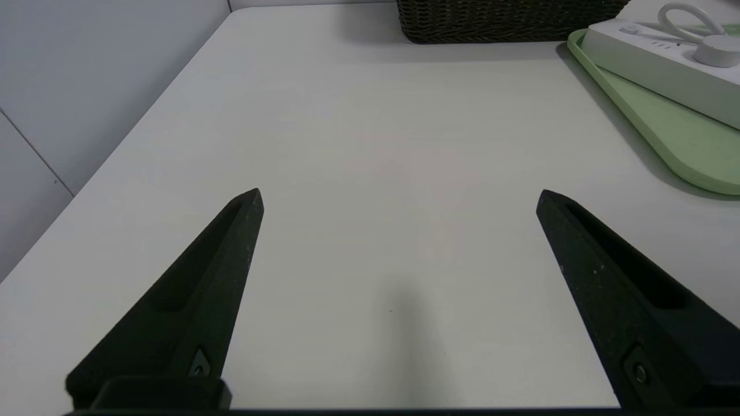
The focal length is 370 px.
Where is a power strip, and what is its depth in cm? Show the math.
Pixel: (646, 55)
Edge pixels: (657, 93), (681, 39)
Size in the image = sqrt((681 - 657)^2 + (93 - 39)^2) = 59 px
True size ≈ 5.6 cm
Distance = focal length * true size / size in the image = 370 * 5.6 / 59 = 35.1 cm
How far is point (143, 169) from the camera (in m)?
0.296
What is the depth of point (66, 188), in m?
0.286
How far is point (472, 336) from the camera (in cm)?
18.6
